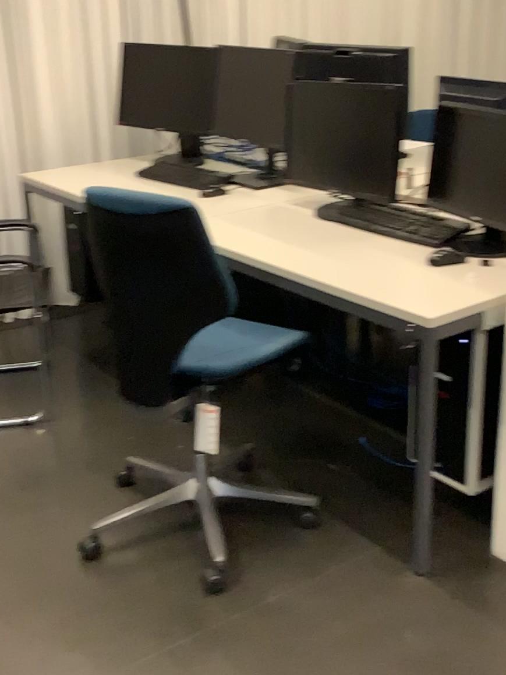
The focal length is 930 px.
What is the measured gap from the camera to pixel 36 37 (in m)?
4.09

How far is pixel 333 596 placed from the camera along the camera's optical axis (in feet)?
7.92

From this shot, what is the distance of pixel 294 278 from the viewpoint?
8.63ft

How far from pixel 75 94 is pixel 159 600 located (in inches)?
107

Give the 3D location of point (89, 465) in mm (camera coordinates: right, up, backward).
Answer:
(-543, -425, -3077)

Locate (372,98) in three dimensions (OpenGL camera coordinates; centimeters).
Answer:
(39, 77, -296)

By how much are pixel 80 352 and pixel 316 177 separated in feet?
4.56

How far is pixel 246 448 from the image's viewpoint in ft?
9.48

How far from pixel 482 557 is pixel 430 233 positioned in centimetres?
98

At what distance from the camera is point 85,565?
99.7 inches

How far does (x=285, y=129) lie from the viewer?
348 centimetres

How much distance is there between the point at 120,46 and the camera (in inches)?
168

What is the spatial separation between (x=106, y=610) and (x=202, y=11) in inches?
124

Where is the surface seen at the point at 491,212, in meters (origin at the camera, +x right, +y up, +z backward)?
(0.69, 0.37, -2.71)

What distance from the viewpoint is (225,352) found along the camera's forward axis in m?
2.45

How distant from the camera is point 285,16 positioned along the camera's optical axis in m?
4.69
